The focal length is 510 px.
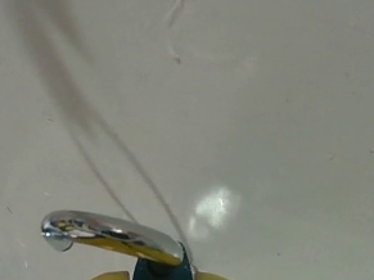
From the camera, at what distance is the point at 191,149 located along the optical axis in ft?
0.360

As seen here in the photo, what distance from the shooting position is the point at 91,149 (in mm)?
125

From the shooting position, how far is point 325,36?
0.271 ft

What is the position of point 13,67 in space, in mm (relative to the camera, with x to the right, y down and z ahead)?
(-43, -18, 123)

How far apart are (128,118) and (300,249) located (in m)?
0.047

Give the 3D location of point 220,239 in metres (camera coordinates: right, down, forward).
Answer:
(0.008, 0.023, 0.120)

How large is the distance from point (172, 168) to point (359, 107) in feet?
0.147

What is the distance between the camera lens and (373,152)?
9.0 centimetres

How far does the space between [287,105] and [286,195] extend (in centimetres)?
2.1

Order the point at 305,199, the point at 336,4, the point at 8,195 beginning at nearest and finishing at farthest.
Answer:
the point at 336,4 → the point at 305,199 → the point at 8,195

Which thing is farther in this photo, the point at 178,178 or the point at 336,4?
the point at 178,178

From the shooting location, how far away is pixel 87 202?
0.138 m

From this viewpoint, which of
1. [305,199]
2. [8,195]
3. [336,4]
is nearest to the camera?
[336,4]

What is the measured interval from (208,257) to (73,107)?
49 millimetres

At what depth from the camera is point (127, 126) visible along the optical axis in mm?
115

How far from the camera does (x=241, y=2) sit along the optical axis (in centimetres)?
8.6

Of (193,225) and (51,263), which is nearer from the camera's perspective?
(193,225)

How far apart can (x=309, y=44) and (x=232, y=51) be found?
0.56 inches

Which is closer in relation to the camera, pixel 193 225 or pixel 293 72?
pixel 293 72

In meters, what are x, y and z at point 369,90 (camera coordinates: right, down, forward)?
(0.030, -0.008, 0.084)

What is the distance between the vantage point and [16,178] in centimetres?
14.9

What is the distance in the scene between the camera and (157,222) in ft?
0.421

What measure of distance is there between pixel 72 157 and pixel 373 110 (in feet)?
0.250
